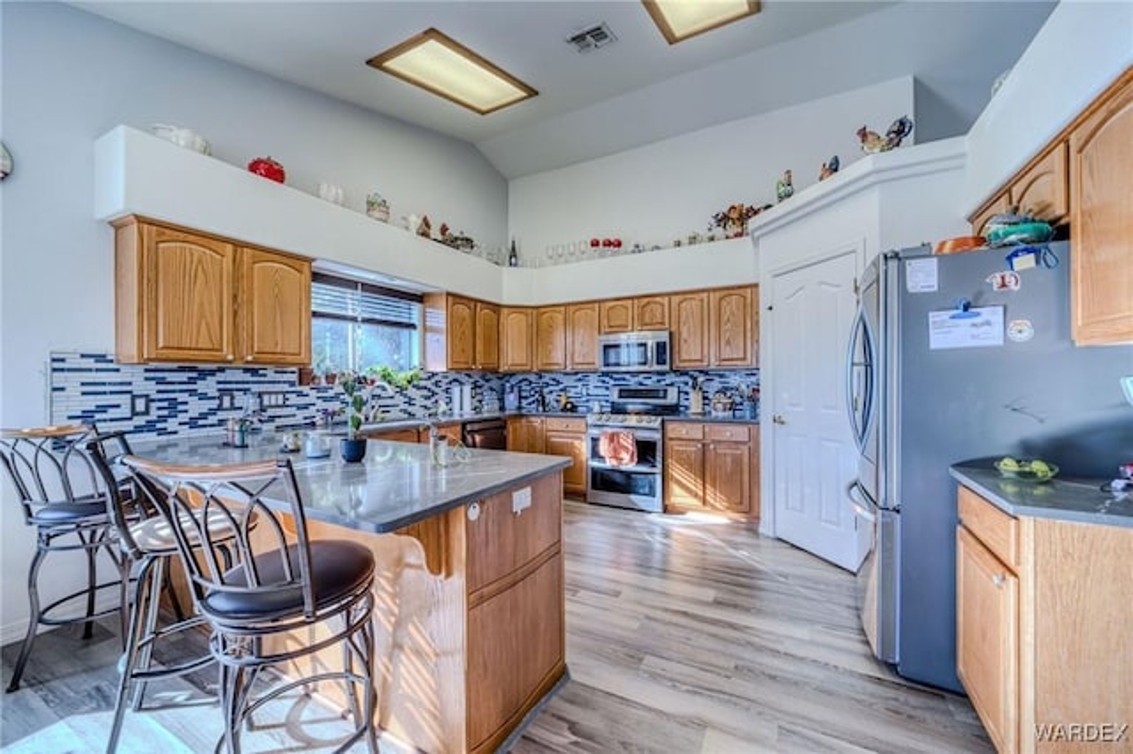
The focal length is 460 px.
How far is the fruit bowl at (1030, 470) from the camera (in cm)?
163.4
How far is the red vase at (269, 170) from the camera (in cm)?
312.7
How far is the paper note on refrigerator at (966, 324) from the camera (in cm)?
182.8
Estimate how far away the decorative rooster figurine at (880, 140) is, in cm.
293.4
